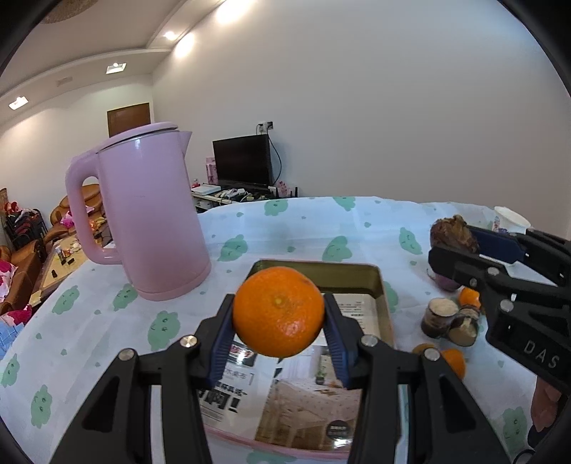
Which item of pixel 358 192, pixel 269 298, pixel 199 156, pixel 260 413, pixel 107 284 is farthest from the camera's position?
pixel 199 156

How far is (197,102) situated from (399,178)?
2.423m

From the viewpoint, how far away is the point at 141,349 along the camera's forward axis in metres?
0.188

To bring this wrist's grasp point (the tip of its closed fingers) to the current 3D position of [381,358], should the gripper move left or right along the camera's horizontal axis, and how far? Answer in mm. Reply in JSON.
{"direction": "right", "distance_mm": 37}

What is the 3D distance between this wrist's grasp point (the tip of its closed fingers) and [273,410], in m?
0.100

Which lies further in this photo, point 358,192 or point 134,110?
point 134,110

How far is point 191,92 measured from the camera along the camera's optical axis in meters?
2.134

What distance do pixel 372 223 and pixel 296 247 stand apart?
15.0 centimetres

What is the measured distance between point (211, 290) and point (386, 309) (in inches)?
8.61

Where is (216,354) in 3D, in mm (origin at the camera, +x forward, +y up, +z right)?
(73, -42, -24)

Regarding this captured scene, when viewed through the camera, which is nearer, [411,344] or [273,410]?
[273,410]

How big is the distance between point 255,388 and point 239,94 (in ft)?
7.275

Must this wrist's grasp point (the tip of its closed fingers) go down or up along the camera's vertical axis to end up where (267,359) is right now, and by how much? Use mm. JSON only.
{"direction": "down", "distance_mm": 74}

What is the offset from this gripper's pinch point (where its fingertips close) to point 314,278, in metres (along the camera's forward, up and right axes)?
(0.132, -0.008, 0.043)

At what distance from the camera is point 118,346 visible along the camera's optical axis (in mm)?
186

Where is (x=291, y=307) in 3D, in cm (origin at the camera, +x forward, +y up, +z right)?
(9.1, -2.7, 0.5)

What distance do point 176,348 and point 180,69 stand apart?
352.4 cm

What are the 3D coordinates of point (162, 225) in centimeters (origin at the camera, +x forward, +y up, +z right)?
(24.1, 2.3, -14.5)

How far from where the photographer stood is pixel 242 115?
1.785 metres

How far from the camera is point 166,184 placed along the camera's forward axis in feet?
0.760

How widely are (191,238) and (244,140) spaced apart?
1.699 m

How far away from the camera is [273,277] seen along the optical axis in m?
0.101

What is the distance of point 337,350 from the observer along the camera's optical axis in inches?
3.07

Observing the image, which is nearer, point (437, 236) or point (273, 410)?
point (437, 236)

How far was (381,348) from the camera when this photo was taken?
0.070 meters

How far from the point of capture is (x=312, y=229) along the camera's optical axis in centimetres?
37.7

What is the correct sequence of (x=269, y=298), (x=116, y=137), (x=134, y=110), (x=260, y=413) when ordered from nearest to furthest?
1. (x=269, y=298)
2. (x=260, y=413)
3. (x=116, y=137)
4. (x=134, y=110)
